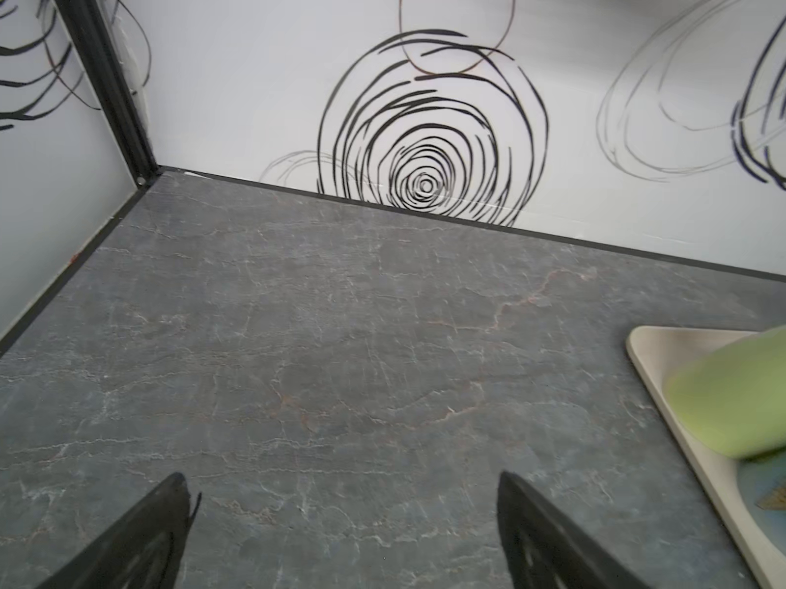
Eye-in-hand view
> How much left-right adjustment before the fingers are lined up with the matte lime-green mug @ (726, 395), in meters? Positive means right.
0.327
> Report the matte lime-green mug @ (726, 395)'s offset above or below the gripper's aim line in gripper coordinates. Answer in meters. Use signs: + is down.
0.109
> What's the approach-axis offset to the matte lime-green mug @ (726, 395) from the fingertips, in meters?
0.153
